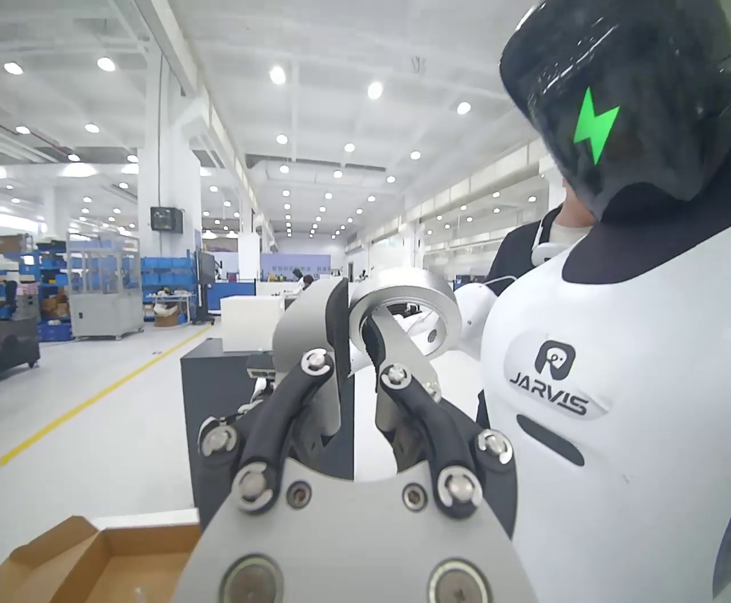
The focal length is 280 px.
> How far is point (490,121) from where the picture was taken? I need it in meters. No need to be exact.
approx. 5.4 meters
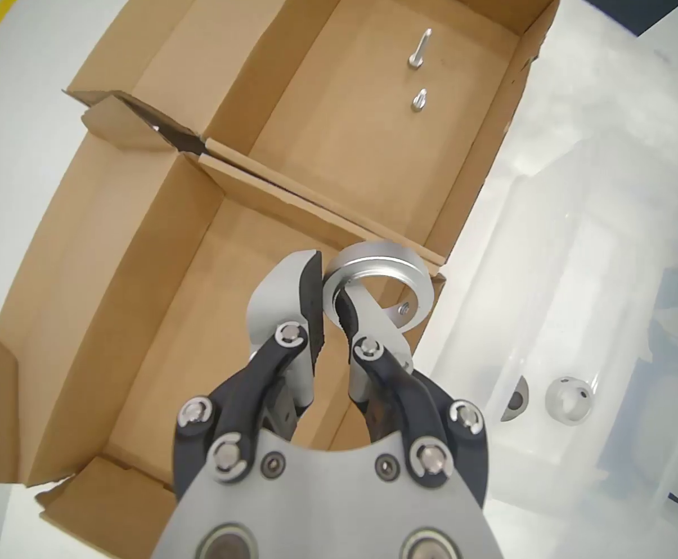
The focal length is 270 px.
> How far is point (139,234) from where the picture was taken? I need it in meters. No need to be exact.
approx. 0.2 meters
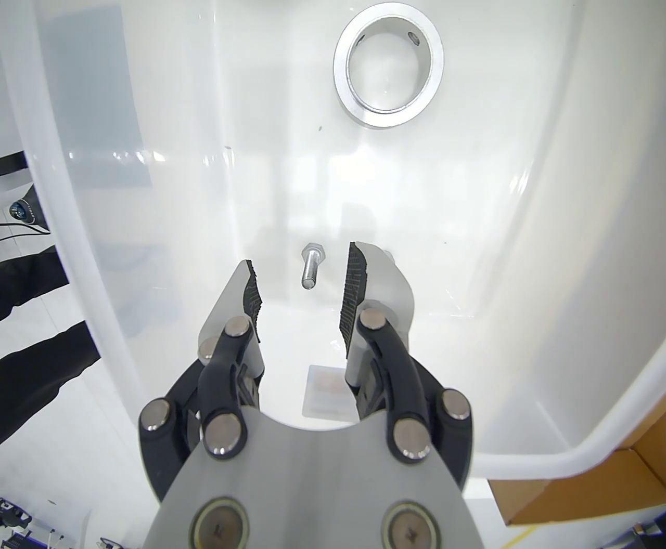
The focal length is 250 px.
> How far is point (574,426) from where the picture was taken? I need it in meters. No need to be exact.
approx. 0.1 meters
